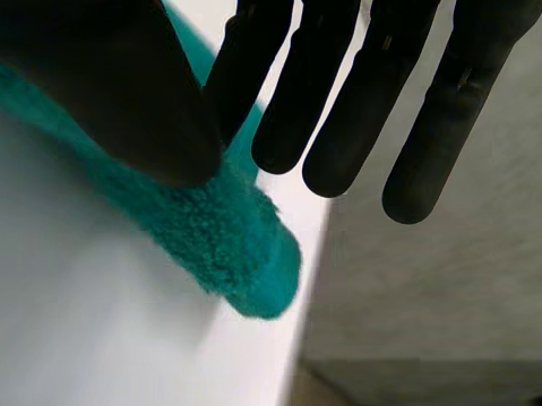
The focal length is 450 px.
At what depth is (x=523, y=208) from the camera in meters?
0.801

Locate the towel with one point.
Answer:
(220, 235)

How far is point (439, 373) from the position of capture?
120.2 cm

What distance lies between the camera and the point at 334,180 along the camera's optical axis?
13.2 centimetres

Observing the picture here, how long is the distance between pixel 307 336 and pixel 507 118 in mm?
805

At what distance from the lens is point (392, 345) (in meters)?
1.178

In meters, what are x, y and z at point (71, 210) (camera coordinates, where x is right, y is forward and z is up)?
(-0.078, 0.175, -0.003)

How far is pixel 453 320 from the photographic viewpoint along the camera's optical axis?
3.437 feet

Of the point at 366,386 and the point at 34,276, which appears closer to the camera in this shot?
the point at 34,276

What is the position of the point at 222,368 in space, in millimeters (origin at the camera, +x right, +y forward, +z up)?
(-23, 205, -77)

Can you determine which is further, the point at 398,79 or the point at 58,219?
the point at 58,219

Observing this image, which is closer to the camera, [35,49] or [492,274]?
[35,49]

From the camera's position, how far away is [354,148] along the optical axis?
0.130 m

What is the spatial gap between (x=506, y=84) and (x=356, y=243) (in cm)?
43.5

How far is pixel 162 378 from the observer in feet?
0.586

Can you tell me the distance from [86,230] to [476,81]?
147 mm

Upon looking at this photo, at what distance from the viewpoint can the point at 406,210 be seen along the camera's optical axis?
0.413 ft

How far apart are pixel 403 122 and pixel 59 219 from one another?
0.677m
